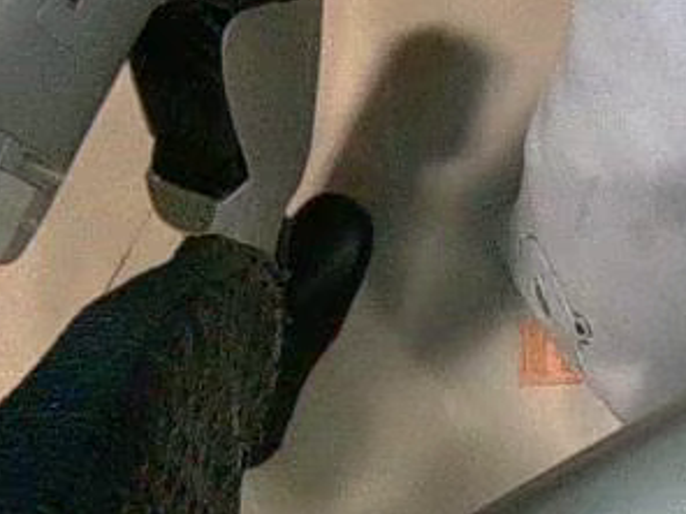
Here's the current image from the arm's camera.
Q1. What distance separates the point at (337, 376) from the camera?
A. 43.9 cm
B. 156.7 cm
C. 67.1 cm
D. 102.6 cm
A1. C

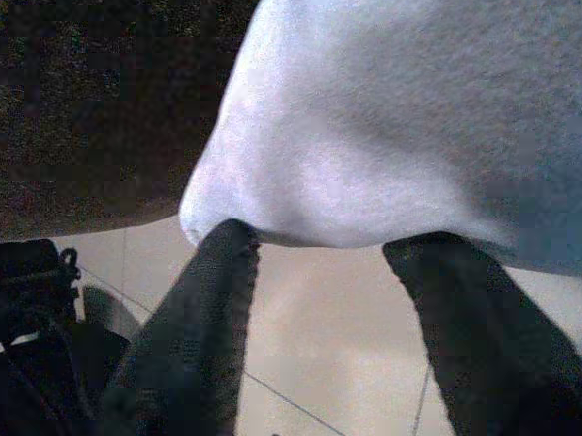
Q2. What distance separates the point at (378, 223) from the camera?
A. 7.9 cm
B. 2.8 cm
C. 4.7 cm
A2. A

